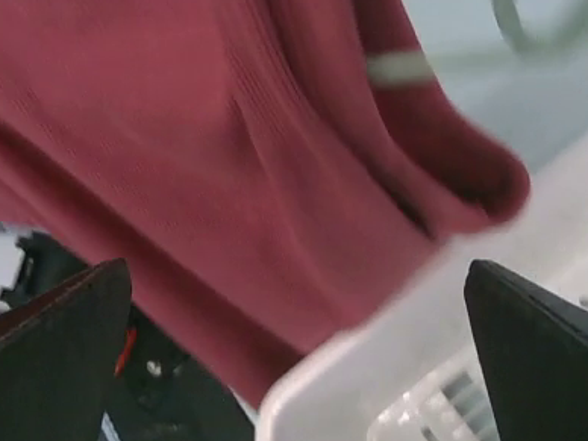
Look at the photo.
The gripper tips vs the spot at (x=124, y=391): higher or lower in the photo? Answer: higher
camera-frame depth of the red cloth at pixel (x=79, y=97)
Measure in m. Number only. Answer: 0.200
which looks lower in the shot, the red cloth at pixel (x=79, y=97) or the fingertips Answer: the fingertips
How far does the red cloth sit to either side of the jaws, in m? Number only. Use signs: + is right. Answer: -0.074
